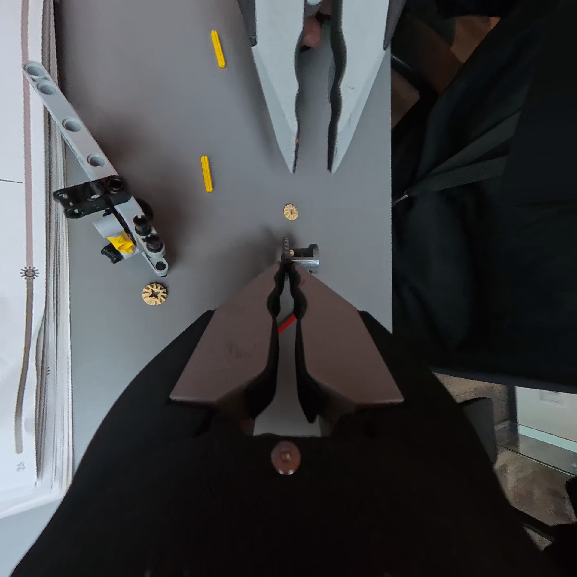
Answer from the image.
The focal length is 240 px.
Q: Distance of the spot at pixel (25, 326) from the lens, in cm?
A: 11.0 cm
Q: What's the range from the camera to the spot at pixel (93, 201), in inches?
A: 3.5 in
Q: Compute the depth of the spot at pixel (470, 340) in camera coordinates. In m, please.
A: 0.277 m
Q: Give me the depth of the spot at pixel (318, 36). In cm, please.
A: 16.9 cm
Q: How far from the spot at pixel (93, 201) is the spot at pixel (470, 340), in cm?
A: 35.0 cm
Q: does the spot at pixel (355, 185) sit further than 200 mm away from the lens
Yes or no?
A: yes
